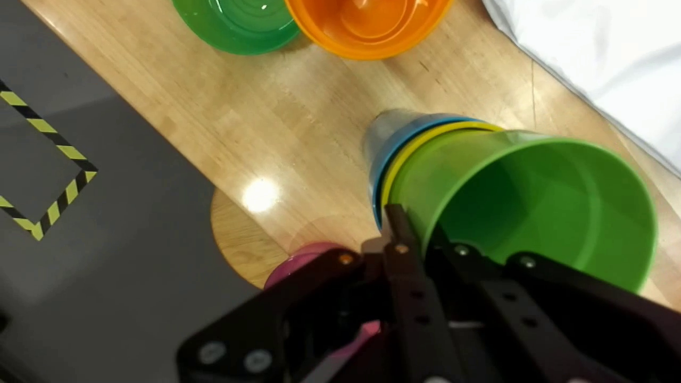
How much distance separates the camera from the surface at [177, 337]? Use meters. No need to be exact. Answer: Approximately 1.8 m.
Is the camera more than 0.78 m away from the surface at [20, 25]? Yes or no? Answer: Yes.
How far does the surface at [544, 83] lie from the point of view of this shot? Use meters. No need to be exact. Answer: Approximately 0.3 m.
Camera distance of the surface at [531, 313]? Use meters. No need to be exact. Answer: Approximately 0.1 m.
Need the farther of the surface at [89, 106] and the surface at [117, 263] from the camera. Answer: The surface at [117, 263].
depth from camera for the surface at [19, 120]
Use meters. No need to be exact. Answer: Approximately 1.5 m.
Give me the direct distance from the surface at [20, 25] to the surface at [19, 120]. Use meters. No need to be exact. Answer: Approximately 0.4 m.
